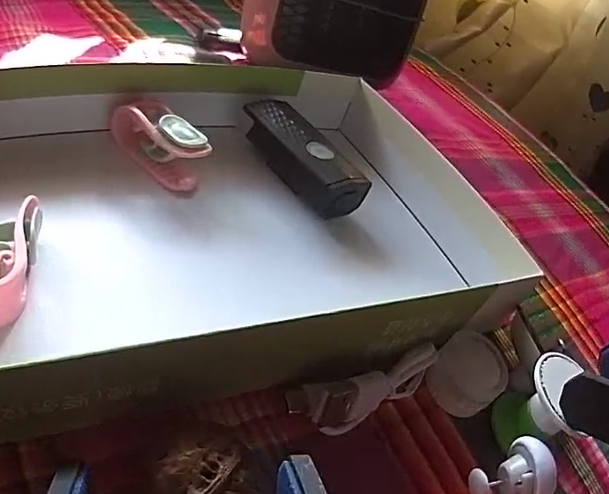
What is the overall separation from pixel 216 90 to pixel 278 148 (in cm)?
4.3

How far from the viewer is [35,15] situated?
0.326 metres

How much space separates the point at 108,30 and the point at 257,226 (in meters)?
0.213

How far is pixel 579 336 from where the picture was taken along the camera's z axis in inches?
10.11

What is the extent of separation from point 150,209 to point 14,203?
52mm

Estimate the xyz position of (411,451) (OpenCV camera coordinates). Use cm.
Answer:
(3.7, 6.4, 16.6)

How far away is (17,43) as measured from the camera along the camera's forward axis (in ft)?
0.923

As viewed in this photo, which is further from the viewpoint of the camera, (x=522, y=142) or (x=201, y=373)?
(x=522, y=142)

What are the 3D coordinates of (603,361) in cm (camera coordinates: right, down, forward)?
(12.2, 3.9, 19.0)

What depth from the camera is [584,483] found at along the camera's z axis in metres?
0.185

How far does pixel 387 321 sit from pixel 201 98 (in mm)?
143

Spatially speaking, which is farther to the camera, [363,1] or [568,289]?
[363,1]

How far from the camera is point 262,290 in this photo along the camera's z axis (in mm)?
191

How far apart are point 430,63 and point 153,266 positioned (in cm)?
43.5

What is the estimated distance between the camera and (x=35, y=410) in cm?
11.0

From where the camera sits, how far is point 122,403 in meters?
0.126

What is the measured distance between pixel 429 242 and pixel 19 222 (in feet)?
0.586

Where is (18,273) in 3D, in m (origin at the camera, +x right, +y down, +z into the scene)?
(-0.079, 0.006, 0.136)

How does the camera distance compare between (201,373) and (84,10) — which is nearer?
(201,373)

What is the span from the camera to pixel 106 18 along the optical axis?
351mm

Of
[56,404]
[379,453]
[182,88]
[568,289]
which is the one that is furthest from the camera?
[568,289]

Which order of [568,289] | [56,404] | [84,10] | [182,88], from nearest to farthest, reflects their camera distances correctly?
[56,404] < [182,88] < [568,289] < [84,10]

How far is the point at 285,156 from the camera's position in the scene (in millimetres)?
233
